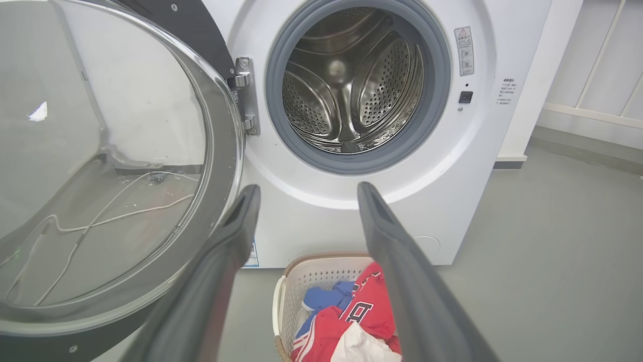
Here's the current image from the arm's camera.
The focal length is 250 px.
What distance is the washing machine at pixel 311,215 from the camera at? Answer in cm. Tell me briefly.
57.2 cm.

I wonder if the spot at 448,55 is further away from the camera than the white laundry basket at pixel 287,281.
No.

Next, the distance between the spot at 481,240 and the spot at 442,75. Answer in cm. Tell me briefly.
Around 61.4 cm.

Is the spot at 481,240 nearer to the camera than the spot at 587,121, or the other way round? Tell me briefly.
the spot at 481,240

Tell me how far into the scene the spot at 336,314 sits, measured from the camera. Answer in cm. Tell me briefly.
Estimated at 46.6 cm.

